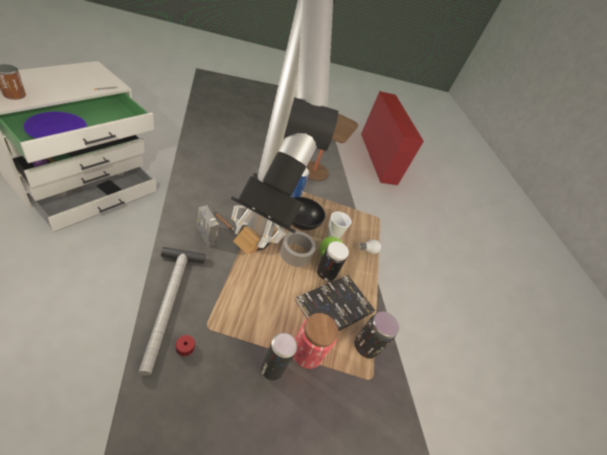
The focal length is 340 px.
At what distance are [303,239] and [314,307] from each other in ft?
0.736

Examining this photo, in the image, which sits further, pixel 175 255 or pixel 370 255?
pixel 370 255

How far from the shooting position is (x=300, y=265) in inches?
39.58

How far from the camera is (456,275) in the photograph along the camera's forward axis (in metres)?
2.075

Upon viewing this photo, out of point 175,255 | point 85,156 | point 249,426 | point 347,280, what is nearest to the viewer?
point 249,426

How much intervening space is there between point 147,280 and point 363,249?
63.2 centimetres

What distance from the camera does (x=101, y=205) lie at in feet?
5.488

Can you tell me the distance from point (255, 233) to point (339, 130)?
68.9cm

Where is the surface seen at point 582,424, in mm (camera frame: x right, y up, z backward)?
(1303, -920, -1608)

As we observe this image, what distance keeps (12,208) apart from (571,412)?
280.4 cm

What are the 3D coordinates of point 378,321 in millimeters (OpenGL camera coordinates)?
(176, -218, -801)

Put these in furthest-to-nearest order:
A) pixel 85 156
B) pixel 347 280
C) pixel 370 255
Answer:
1. pixel 85 156
2. pixel 370 255
3. pixel 347 280

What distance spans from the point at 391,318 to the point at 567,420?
146.0 cm

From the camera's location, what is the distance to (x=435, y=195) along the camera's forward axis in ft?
8.611

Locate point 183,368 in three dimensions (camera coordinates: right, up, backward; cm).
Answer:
(-25.7, -30.4, -74.0)

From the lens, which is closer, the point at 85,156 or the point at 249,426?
the point at 249,426

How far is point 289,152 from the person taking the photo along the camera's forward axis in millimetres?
591

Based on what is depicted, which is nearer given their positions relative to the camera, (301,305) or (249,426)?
(249,426)

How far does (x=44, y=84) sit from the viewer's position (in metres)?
1.475

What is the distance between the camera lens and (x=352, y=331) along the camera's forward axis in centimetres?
90.7

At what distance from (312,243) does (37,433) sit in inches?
41.49

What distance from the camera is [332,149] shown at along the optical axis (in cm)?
150.6

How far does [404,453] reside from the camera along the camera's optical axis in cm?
73.9
